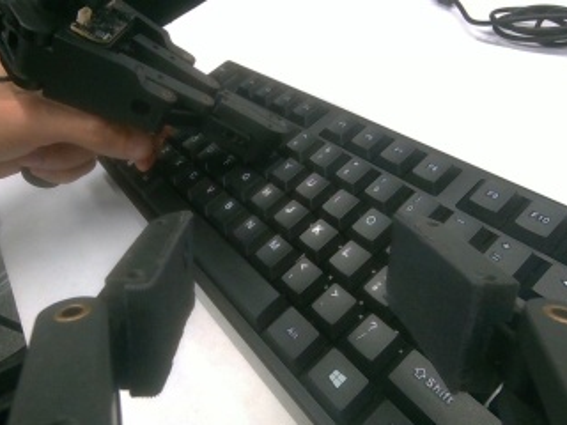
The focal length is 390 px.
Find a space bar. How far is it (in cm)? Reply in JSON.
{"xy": [250, 293], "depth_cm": 16.7}
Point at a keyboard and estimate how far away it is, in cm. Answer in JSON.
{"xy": [296, 209], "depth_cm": 18.5}
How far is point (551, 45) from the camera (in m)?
0.236
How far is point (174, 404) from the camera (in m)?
0.166
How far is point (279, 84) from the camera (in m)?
0.258
